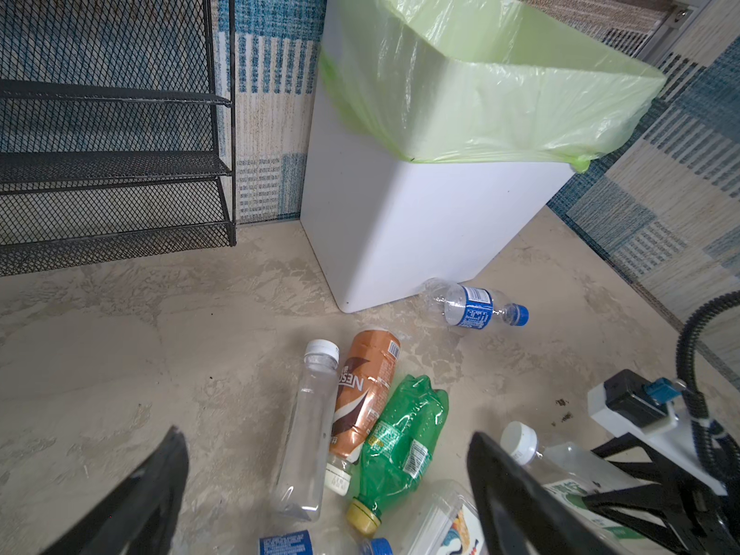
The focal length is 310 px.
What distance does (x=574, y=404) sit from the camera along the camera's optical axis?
0.488 meters

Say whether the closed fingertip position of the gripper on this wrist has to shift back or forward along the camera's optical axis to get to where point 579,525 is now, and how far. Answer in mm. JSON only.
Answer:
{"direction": "back", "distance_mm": 26}

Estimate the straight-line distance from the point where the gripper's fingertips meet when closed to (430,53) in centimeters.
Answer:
23.0

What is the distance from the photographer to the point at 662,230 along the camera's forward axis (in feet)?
2.309

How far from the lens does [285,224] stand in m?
0.514

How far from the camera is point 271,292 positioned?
0.430m

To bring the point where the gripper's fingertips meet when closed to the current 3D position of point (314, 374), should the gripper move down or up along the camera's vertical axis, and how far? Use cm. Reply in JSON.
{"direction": "down", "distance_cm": 4.9}

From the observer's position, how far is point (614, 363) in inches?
22.08

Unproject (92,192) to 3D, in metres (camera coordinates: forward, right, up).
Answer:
(0.348, -0.354, 0.102)

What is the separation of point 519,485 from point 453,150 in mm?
236

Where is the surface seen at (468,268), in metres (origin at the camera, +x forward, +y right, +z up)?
(0.511, 0.149, 0.013)

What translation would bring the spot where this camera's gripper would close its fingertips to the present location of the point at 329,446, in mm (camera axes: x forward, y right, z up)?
(222, -28, -112)

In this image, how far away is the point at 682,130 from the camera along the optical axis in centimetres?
65.2

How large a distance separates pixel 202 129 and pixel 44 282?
0.268m

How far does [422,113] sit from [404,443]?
0.982 feet

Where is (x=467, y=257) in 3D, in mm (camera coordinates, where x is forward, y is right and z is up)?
(469, 136, 27)

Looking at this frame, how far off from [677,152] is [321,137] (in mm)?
689

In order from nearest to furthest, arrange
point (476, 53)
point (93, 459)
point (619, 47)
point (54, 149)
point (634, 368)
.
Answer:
point (93, 459), point (54, 149), point (476, 53), point (634, 368), point (619, 47)

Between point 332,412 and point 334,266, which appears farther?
point 334,266

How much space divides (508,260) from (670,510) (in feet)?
1.328

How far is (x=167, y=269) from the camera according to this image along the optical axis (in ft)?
1.307

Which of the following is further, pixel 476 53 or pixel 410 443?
pixel 476 53

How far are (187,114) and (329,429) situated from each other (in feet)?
1.225

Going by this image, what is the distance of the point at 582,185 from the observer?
2.633ft

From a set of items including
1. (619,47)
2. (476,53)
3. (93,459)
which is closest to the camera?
(93,459)

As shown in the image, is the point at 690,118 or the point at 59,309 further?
the point at 690,118

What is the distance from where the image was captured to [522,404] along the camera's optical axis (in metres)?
0.460
